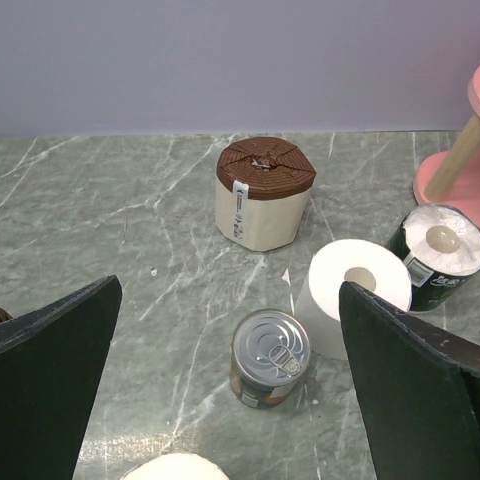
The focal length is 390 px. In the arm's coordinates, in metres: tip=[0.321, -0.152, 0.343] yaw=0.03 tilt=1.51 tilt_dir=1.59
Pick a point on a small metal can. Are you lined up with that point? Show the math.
Small metal can: at (270, 342)
Where the gripper would land if lowered straight down: (213, 439)
Error right in the picture ~ 0.048 m
Error up in the picture ~ 0.067 m
Picture right, in the arm's axes = (cos(yaw), sin(yaw)) = (cos(0.03), sin(0.03)) = (1.000, 0.030)
Picture up, in the arm's axes = (-sin(yaw), cos(yaw)) = (-0.030, 1.000)
Move = error right * picture right + error up * picture up = 0.048 * (1.000, 0.030) + 0.067 * (-0.030, 1.000) = (0.046, 0.068) m
Goal = tip + move = (0.321, -0.152) + (0.046, 0.068) = (0.367, -0.084) m
Length of the move = sqrt(0.046**2 + 0.068**2) = 0.082 m
Lined up (within 0.02 m)? 0.082 >= 0.02, so no
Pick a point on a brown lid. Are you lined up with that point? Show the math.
Brown lid: at (270, 164)
Where the gripper would land if lowered straight down: (213, 439)
Error right in the picture ~ 0.053 m
Error up in the picture ~ 0.291 m
Picture right, in the arm's axes = (cos(yaw), sin(yaw)) = (cos(0.03), sin(0.03)) = (1.000, 0.030)
Picture up, in the arm's axes = (-sin(yaw), cos(yaw)) = (-0.030, 1.000)
Move = error right * picture right + error up * picture up = 0.053 * (1.000, 0.030) + 0.291 * (-0.030, 1.000) = (0.044, 0.293) m
Goal = tip + move = (0.321, -0.152) + (0.044, 0.293) = (0.365, 0.141) m
Length of the move = sqrt(0.044**2 + 0.293**2) = 0.296 m
Lined up (within 0.02 m)? 0.296 >= 0.02, so no
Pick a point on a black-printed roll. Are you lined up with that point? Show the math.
Black-printed roll: at (441, 247)
Where the gripper would land if lowered straight down: (213, 439)
Error right in the picture ~ 0.248 m
Error up in the picture ~ 0.186 m
Picture right, in the arm's axes = (cos(yaw), sin(yaw)) = (cos(0.03), sin(0.03)) = (1.000, 0.030)
Picture up, in the arm's axes = (-sin(yaw), cos(yaw)) = (-0.030, 1.000)
Move = error right * picture right + error up * picture up = 0.248 * (1.000, 0.030) + 0.186 * (-0.030, 1.000) = (0.242, 0.193) m
Goal = tip + move = (0.321, -0.152) + (0.242, 0.193) = (0.563, 0.041) m
Length of the move = sqrt(0.242**2 + 0.193**2) = 0.310 m
Lined up (within 0.02 m)? 0.310 >= 0.02, so no
